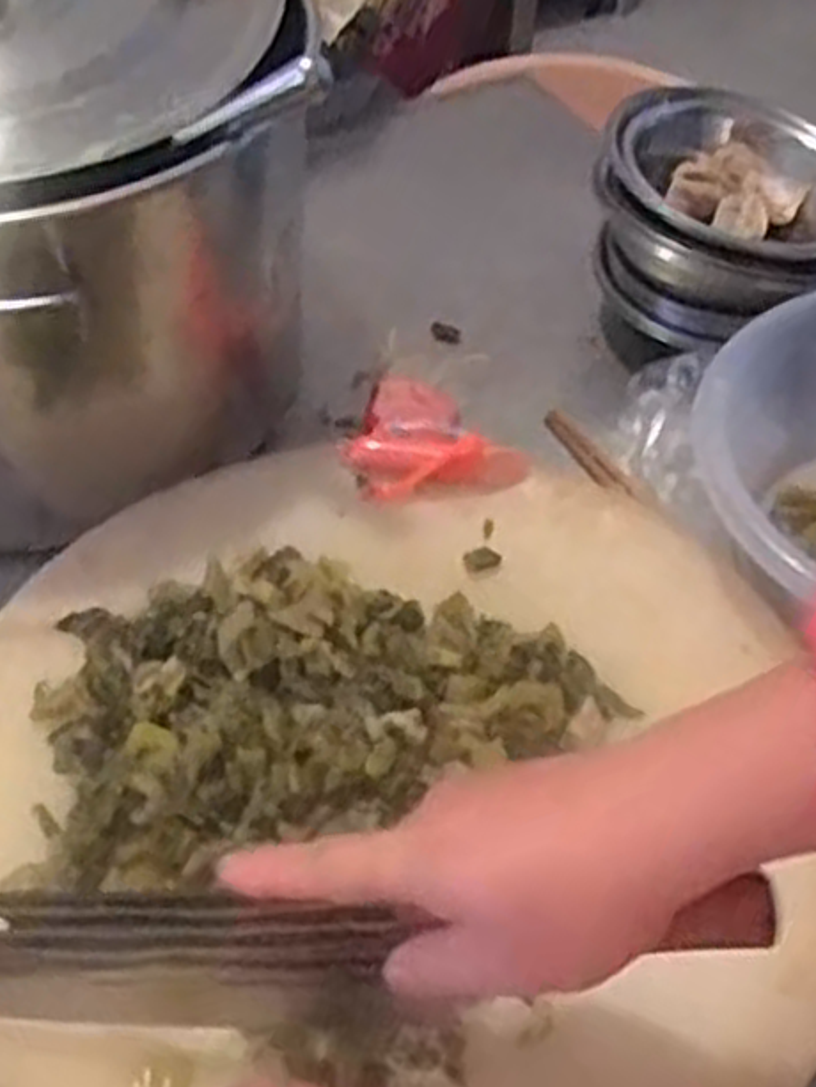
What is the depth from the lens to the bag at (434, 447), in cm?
69.7
